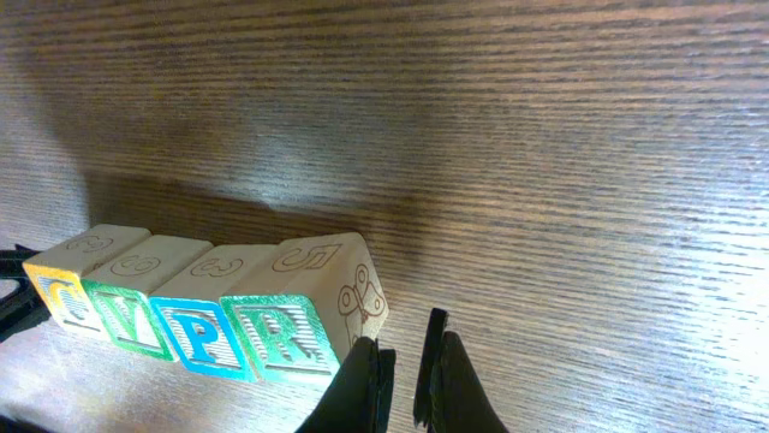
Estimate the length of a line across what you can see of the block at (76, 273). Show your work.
Real span ~ 3.7 cm
Edge pixels: (57, 322), (96, 226)
Span in pixels = sqrt((96 - 57)**2 + (322 - 226)**2) = 104 px
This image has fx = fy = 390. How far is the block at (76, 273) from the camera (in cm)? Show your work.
Depth = focal length * real span / span in pixels = 390 * 3.7 / 104 = 13.9 cm
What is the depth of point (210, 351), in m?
0.114
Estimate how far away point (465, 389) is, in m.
0.064
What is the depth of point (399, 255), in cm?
11.2
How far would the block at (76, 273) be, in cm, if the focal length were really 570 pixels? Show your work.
Depth = focal length * real span / span in pixels = 570 * 3.7 / 104 = 20.3 cm
